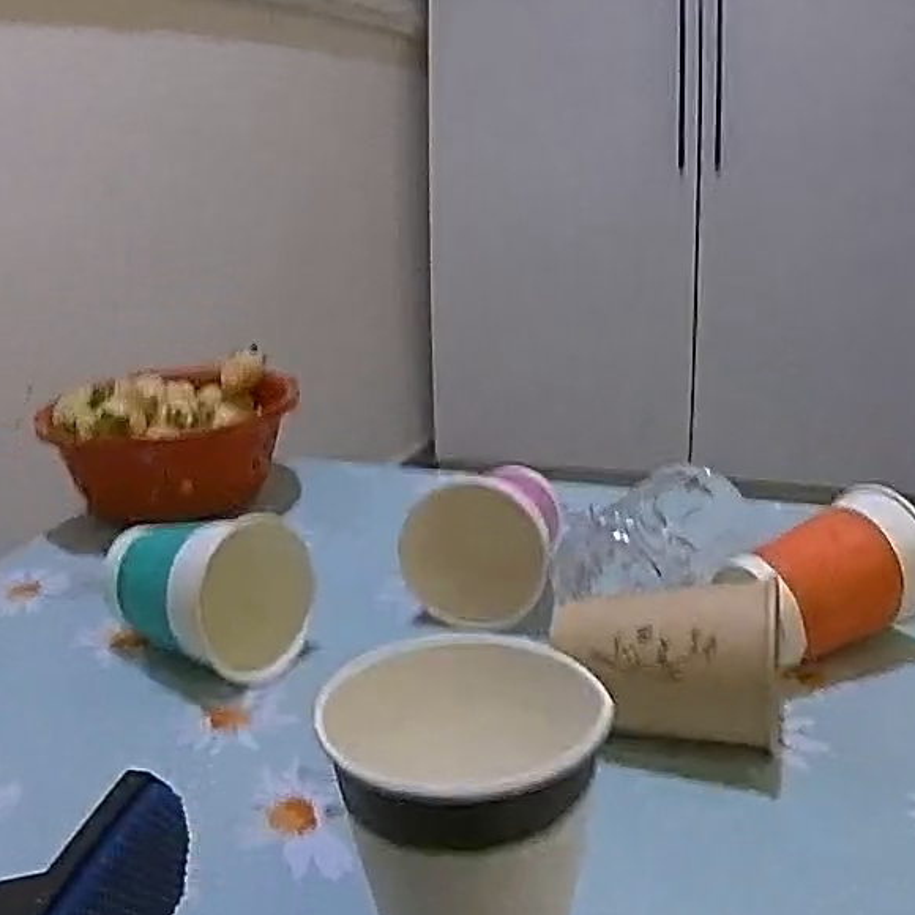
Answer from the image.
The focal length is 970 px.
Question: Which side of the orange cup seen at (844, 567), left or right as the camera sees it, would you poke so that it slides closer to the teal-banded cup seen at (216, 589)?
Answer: right

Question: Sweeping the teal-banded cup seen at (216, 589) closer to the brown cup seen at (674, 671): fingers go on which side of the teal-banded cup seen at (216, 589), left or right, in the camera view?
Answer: left

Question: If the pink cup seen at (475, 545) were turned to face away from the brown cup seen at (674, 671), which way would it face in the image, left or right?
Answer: left

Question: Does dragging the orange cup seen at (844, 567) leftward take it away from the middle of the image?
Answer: no

